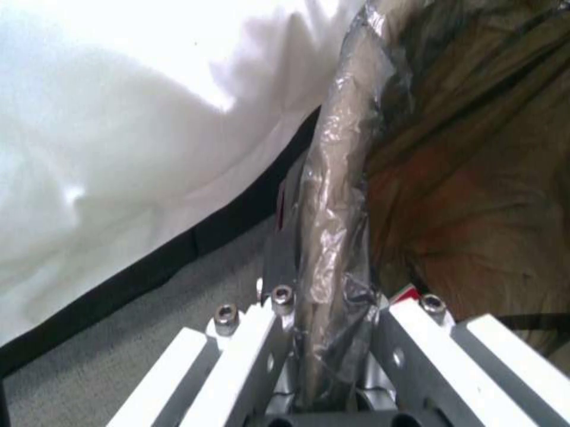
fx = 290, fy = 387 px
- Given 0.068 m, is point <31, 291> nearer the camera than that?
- No
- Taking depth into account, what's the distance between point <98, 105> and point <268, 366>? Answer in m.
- Roughly 0.108 m
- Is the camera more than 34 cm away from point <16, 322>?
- No
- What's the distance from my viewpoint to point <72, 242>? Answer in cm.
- Roughly 14.6 cm
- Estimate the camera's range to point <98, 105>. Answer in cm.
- Roughly 12.4 cm
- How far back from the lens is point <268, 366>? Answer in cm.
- Roughly 8.8 cm
